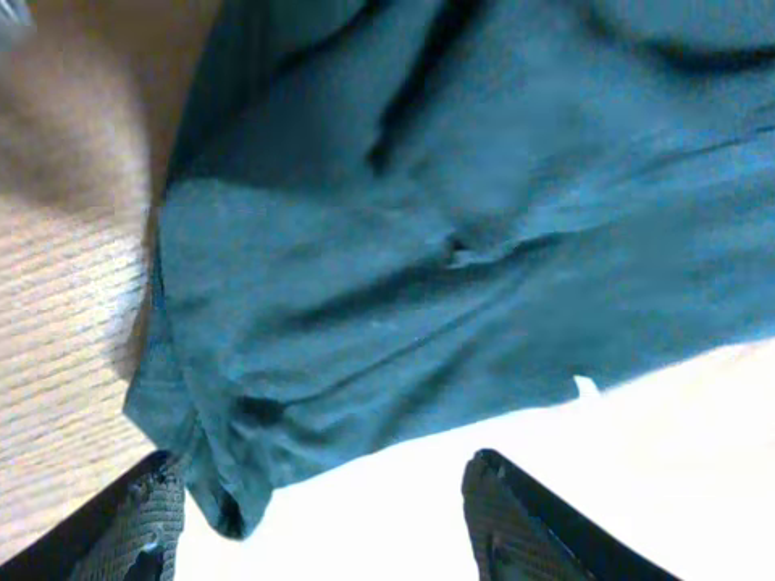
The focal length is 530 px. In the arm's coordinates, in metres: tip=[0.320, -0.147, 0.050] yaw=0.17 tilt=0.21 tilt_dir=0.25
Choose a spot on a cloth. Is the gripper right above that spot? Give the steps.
Cloth: at (502, 199)
Going straight down, the gripper lands at: (281, 335)
Gap right in the image ≈ 0.057 m
Gap up in the image ≈ 0.036 m
Image right, in the arm's axes = (cos(yaw), sin(yaw)) = (cos(0.17), sin(0.17)) = (0.986, 0.169)
Image up, in the arm's axes = (-sin(yaw), cos(yaw)) = (-0.169, 0.986)
Move = gap right * image right + gap up * image up = 0.057 * (0.986, 0.169) + 0.036 * (-0.169, 0.986) = (0.050, 0.045) m
Goal = tip + move = (0.320, -0.147) + (0.050, 0.045) = (0.370, -0.102) m
Length of the move = sqrt(0.050^2 + 0.045^2) = 0.067 m
Lined up (within 0.02 m)? 0.067 >= 0.02, so no
